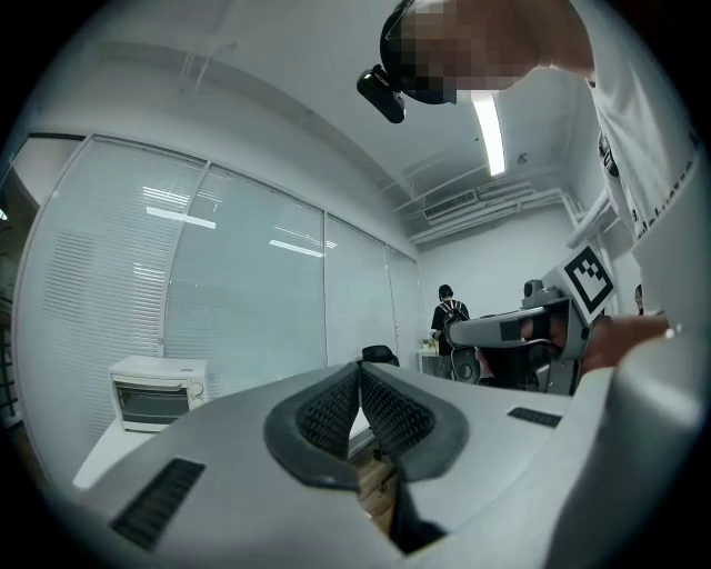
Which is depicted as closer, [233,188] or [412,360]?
[233,188]

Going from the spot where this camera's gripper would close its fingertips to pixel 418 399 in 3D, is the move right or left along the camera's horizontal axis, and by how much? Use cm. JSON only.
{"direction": "right", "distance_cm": 1.9}

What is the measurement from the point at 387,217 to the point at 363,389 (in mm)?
2754

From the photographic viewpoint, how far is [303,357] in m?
1.111

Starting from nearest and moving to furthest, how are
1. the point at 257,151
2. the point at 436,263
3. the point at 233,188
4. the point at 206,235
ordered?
the point at 206,235, the point at 233,188, the point at 257,151, the point at 436,263

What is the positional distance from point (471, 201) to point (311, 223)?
2378mm

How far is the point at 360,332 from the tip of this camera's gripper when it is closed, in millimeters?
1544

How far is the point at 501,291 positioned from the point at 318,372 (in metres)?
3.249

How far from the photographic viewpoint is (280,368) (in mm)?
972

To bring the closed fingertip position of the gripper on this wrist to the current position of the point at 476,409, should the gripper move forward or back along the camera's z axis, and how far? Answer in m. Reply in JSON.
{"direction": "back", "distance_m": 0.063}

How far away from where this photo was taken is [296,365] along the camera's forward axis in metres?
1.056

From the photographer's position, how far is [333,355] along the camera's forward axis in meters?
1.303

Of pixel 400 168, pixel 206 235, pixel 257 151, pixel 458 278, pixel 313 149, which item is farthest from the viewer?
pixel 458 278

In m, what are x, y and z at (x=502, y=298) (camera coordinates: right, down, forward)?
(2.393, 0.247, 2.228)

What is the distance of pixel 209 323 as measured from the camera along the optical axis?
0.731m

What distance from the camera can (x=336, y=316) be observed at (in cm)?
141.3

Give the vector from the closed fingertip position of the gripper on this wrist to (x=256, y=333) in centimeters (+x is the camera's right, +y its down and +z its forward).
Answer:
(-62.7, 25.9, 80.6)

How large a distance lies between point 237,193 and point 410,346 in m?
2.627

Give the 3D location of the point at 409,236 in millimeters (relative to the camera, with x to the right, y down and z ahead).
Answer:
(1026, -923, 3115)

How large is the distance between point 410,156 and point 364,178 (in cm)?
75.0

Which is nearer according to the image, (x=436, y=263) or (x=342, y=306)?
(x=342, y=306)

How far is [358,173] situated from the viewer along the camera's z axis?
222.2 centimetres

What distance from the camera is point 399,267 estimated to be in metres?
2.532

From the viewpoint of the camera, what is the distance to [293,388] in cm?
6.9

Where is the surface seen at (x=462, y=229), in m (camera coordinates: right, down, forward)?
(1.926, -0.982, 2.671)

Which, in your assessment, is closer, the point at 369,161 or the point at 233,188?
the point at 233,188

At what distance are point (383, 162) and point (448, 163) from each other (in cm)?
100.4
